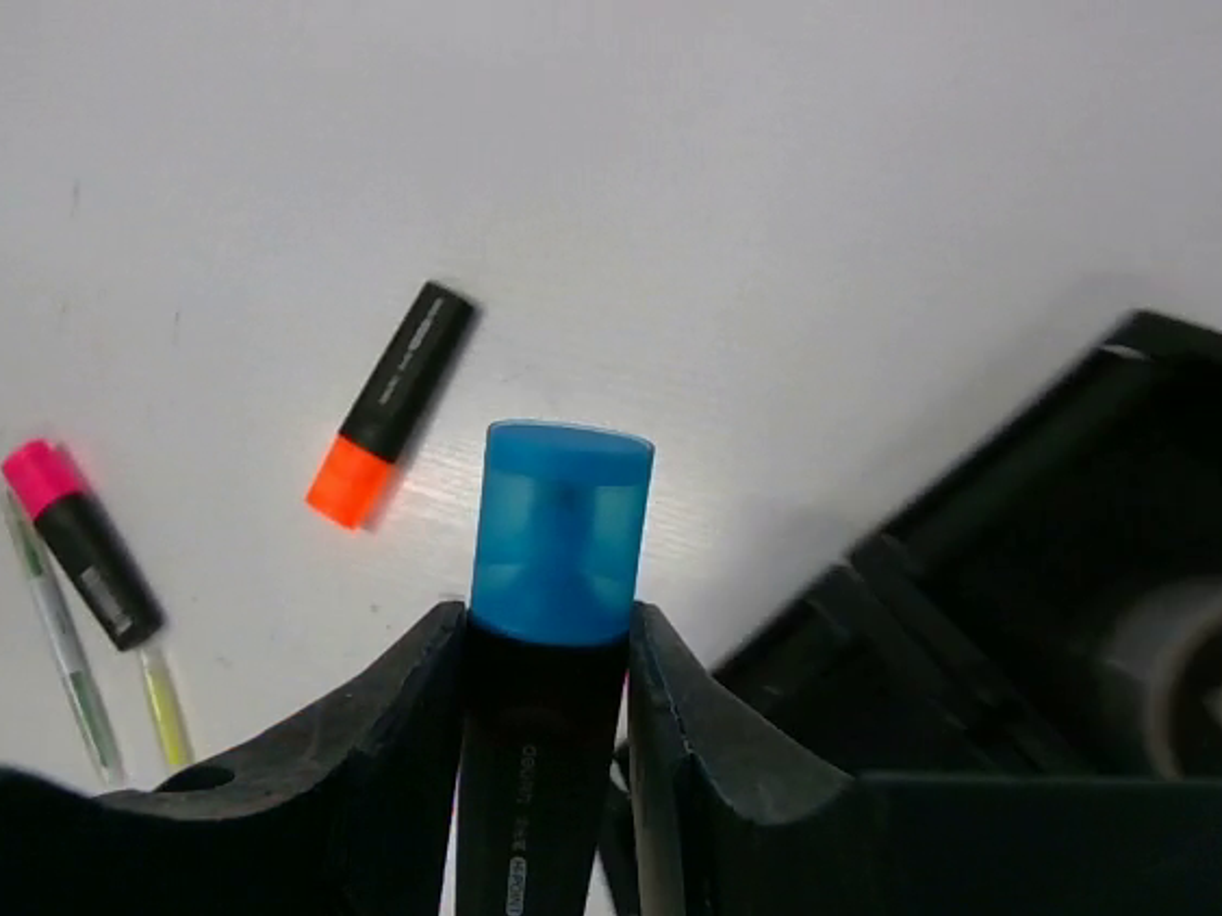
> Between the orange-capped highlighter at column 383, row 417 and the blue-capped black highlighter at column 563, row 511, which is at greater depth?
the orange-capped highlighter
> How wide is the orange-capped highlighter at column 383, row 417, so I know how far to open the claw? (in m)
0.025 metres
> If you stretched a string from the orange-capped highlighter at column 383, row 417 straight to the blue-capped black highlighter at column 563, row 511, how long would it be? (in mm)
230 millimetres
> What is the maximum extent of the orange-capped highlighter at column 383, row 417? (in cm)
10.3 centimetres
